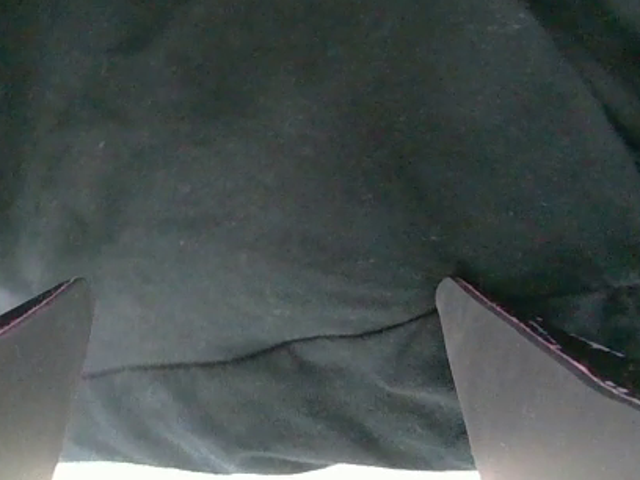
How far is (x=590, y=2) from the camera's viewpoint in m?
0.127

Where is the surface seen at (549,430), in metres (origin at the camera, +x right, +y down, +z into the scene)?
(0.036, 0.030, 0.099)

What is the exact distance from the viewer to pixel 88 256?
17.2 cm

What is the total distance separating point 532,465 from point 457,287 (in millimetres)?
45

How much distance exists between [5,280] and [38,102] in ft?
0.184

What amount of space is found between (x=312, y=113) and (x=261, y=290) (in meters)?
0.048

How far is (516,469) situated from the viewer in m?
0.112

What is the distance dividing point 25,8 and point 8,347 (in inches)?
4.09

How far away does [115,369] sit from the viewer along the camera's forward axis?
0.600ft

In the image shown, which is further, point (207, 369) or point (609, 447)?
point (207, 369)

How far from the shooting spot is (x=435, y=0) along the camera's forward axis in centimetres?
13.8

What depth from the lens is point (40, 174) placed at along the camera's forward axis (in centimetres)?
17.2

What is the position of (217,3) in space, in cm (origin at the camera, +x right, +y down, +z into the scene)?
(-2.6, -5.9, 15.0)

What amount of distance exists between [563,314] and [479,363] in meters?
0.025

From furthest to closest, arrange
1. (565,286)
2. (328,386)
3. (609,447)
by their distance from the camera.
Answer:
(328,386)
(565,286)
(609,447)

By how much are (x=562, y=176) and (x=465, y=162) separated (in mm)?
21

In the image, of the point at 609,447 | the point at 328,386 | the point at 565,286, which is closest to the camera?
the point at 609,447

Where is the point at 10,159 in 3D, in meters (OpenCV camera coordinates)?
(-0.091, -0.024, 0.172)

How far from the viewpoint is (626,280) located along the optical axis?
0.138 metres

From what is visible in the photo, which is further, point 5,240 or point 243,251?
point 5,240

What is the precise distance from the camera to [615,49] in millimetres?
129

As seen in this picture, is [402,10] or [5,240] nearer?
[402,10]

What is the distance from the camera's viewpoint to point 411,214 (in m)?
0.148
